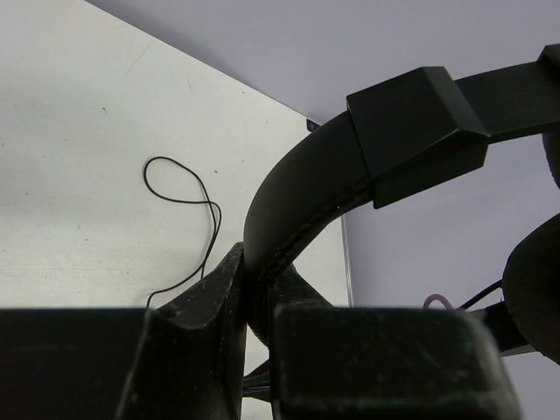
Can you tell how far the point at 104,196 is from the camera?
Options: 0.285 meters | 0.480 meters
=> 0.480 meters
Compute the norm of the vector from the point at 450,191 to the point at 375,62.
Options: 1.117 meters | 2.055 meters | 0.607 meters | 0.330 meters
=> 0.330 meters
what's the real distance the point at 469,250 to the point at 104,196
Options: 1.431 meters | 0.708 meters
=> 0.708 meters
Please tell me the depth of the point at 450,191 as seen from the camera.
Options: 0.387 meters | 1.540 meters | 0.772 meters
=> 0.772 meters
How far does the camera sit from the point at 375,62?
Options: 0.402 meters | 0.689 meters
=> 0.689 meters
How far is the point at 181,74 from where the picture was taken?
Options: 0.316 meters | 1.203 meters | 0.616 meters | 2.347 meters
=> 0.616 meters
Is the point at 469,250 or the point at 202,26 the nearer one?
Options: the point at 202,26 | the point at 469,250
=> the point at 202,26
Please tell me the depth of the point at 281,52 as seen from the camera.
Options: 0.135 meters | 0.297 meters | 0.652 meters
=> 0.652 meters
